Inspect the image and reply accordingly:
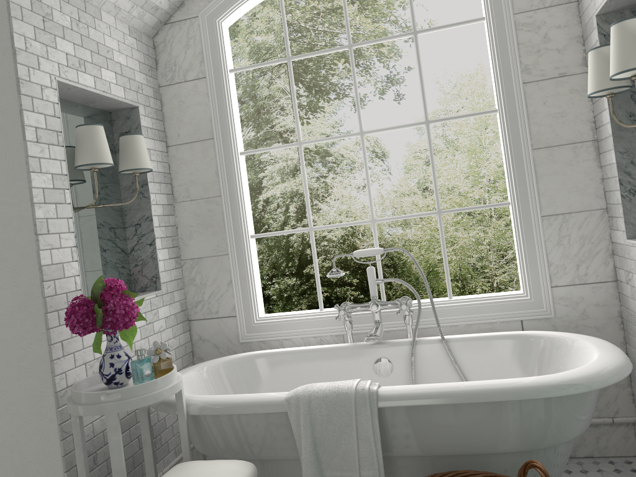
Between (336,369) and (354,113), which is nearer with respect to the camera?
(336,369)

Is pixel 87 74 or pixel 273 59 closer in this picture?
pixel 87 74

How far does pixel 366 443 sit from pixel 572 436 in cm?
80

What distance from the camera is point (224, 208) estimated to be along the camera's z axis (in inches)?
134

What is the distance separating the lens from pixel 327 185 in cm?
849

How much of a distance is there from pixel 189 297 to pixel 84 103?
1.31 m

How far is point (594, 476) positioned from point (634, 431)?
35 cm

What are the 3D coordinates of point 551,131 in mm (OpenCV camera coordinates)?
(1260, -449, 2966)

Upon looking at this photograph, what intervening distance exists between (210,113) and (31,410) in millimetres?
1909

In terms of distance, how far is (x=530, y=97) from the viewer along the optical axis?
2.99 m

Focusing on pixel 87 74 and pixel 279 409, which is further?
pixel 87 74

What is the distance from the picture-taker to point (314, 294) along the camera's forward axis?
28.1 ft

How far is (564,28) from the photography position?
2.94 metres

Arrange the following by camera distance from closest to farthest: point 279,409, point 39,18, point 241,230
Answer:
point 279,409, point 39,18, point 241,230

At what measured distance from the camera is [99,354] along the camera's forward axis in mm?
2610

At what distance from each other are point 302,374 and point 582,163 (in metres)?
1.88

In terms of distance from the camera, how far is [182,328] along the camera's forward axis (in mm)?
3403

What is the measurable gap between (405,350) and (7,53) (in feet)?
7.64

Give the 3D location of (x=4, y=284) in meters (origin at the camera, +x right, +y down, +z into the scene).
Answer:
(-1.35, 0.30, 2.37)

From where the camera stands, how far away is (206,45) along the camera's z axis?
3.43 meters

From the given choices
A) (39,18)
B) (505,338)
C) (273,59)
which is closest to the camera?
(39,18)

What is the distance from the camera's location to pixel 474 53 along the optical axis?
7.95 meters

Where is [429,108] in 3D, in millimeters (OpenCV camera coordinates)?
(1643, -1576, 8108)
